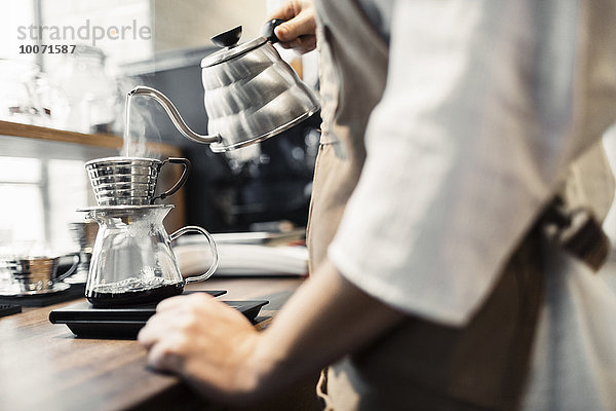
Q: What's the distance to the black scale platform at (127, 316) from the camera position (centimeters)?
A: 78.4 centimeters
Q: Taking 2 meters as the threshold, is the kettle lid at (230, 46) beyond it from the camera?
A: No
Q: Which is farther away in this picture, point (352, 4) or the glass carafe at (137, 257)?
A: The glass carafe at (137, 257)
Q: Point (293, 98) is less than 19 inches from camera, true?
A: No
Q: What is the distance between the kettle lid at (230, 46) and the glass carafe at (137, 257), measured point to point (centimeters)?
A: 25.9 centimeters
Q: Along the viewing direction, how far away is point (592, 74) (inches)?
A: 23.1 inches
